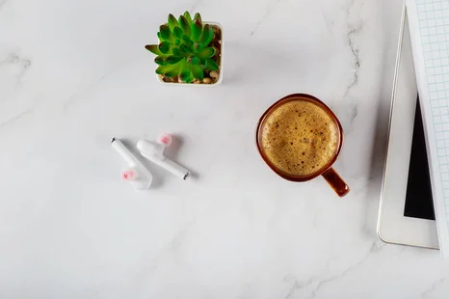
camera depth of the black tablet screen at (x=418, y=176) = 561 mm
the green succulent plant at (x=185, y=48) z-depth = 524 mm
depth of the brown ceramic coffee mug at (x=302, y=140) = 541 mm
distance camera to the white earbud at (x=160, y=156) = 566 mm
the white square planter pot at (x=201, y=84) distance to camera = 550 mm
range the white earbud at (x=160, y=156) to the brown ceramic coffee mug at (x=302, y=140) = 107 mm
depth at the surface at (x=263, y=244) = 573 mm
